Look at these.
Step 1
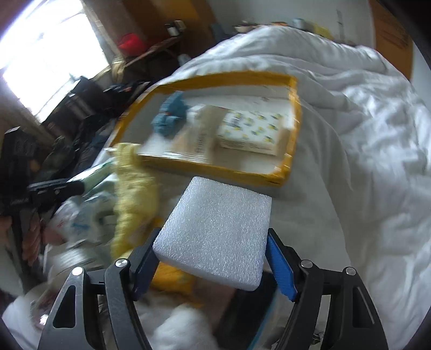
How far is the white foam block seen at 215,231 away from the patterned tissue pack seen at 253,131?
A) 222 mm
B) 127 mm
B
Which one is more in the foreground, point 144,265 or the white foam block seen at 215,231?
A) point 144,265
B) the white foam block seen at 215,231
A
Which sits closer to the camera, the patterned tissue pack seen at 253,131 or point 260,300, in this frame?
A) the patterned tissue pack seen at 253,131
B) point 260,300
B
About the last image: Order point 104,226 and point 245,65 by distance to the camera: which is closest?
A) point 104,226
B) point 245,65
A
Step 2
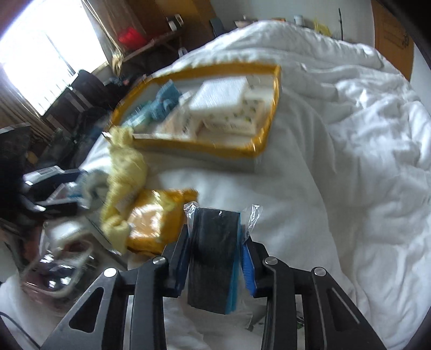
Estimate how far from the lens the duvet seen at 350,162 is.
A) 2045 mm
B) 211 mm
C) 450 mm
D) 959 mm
B
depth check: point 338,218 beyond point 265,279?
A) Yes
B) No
A
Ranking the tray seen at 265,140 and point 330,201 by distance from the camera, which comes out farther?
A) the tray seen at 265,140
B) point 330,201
B
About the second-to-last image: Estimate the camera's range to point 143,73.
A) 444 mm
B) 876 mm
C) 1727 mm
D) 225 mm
C
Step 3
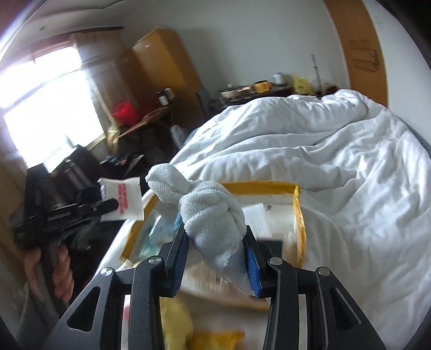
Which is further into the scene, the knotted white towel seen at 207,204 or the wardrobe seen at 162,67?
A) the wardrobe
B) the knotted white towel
A
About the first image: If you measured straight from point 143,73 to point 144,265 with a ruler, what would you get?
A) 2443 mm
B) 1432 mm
A
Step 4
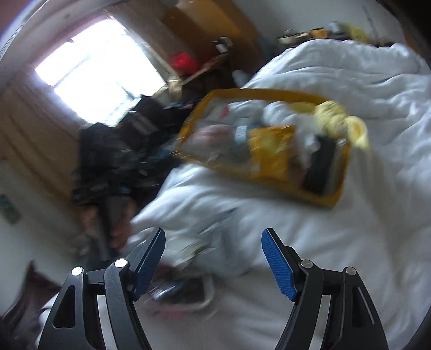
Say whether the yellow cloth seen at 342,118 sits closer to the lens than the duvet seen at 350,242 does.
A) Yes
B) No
B
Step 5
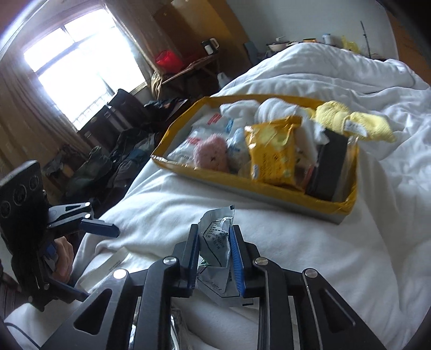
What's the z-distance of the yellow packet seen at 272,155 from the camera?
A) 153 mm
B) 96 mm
A
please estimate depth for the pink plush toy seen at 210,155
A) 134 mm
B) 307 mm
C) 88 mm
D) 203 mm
D
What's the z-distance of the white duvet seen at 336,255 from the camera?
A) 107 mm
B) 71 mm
A
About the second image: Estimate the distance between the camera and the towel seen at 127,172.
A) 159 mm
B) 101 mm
A
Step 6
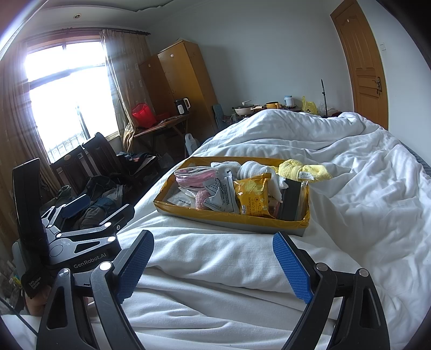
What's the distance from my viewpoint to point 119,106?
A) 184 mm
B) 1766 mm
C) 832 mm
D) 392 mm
B
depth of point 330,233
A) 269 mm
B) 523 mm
A
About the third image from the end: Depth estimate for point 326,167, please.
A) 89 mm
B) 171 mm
B
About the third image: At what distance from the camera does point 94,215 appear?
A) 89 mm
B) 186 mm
B
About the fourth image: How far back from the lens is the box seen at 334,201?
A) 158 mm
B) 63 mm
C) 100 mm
A
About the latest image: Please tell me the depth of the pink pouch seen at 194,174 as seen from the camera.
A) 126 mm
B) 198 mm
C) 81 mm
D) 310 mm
D
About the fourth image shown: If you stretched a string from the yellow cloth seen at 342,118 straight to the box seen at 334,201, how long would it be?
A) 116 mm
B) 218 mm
A
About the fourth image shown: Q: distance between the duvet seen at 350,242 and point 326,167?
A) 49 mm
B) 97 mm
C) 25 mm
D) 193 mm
B
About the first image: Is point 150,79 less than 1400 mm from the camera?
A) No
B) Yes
A
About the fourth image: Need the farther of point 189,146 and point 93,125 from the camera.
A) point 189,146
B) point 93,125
A
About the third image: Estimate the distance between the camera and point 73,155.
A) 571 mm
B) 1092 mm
B
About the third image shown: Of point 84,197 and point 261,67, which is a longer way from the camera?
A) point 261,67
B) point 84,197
A
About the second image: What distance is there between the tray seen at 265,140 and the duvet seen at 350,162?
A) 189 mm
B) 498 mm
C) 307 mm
A
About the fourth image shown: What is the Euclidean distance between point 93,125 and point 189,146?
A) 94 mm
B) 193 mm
B
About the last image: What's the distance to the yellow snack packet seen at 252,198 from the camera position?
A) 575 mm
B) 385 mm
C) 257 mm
C
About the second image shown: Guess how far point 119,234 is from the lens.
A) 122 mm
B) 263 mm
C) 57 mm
A
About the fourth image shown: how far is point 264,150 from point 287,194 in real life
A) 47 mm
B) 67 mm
B
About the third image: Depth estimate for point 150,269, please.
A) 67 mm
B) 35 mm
A
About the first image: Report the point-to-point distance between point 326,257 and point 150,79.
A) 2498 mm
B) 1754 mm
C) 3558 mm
A
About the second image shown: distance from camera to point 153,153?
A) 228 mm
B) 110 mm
A
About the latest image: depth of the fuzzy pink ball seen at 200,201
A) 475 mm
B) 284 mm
B
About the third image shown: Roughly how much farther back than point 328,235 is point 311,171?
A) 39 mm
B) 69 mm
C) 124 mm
C
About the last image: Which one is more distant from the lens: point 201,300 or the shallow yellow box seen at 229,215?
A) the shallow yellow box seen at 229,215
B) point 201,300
A
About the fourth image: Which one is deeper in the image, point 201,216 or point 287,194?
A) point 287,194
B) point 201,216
B
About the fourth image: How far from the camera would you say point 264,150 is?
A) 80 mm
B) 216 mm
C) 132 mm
B
